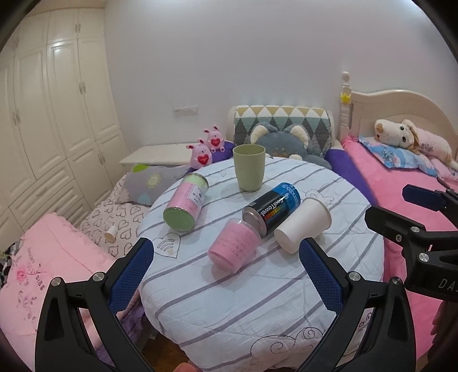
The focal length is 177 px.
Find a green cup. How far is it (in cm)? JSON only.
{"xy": [248, 167], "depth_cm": 40.8}
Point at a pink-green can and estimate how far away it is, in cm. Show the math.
Position in the image: (185, 205)
Edge pixels: (173, 194), (201, 209)
Size in pixels = √((201 - 173)² + (209 - 194)²) = 32 px
True size ≈ 6.5 cm
Distance from the camera = focal length · true size / size in pixels = 177 · 6.5 / 32 = 36.0 cm
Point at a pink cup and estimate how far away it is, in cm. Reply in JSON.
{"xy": [234, 248], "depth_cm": 24.7}
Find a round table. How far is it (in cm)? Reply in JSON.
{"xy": [257, 301], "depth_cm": 21.2}
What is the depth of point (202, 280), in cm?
25.2
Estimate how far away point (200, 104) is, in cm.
135.7
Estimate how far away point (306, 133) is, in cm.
96.7
